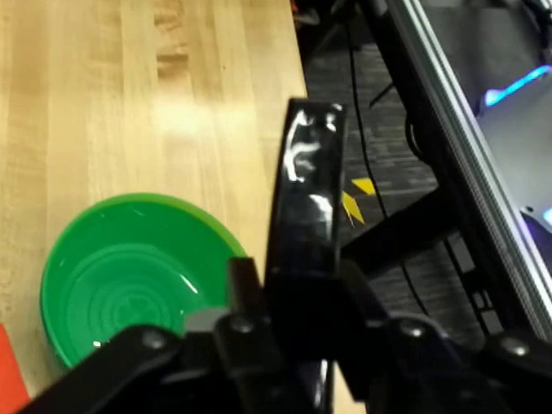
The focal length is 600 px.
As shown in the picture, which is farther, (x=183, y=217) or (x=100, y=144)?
(x=100, y=144)

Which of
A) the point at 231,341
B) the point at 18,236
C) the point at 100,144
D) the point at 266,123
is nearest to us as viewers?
the point at 231,341

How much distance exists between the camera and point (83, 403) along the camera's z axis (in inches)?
3.69

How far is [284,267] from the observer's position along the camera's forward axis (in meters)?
0.154

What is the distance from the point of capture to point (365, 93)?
2.133 metres

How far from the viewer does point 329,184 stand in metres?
0.160

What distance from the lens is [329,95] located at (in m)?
2.047

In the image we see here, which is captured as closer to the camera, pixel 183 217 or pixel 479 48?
pixel 183 217

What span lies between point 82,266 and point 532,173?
1.713 feet

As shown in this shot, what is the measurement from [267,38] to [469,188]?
1.012 ft

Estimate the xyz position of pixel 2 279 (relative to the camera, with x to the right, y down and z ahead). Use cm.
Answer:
(-15.9, 4.2, 32.9)

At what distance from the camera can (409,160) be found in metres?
2.106

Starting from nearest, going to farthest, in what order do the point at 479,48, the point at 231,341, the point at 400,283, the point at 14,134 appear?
1. the point at 231,341
2. the point at 14,134
3. the point at 479,48
4. the point at 400,283

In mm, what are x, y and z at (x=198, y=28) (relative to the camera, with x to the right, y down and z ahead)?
(-64, -146, 490)

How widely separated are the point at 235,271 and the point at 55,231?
236 millimetres

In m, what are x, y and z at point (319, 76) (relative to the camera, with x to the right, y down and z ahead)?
(0.139, -0.439, 2.081)

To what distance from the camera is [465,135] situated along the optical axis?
0.702 metres

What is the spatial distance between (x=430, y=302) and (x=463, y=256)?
0.210 meters

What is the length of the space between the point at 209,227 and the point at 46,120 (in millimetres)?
144

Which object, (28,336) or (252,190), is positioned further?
(252,190)

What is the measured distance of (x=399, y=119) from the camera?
2177 mm

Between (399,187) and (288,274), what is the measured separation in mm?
1922

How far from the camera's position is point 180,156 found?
42.4 cm
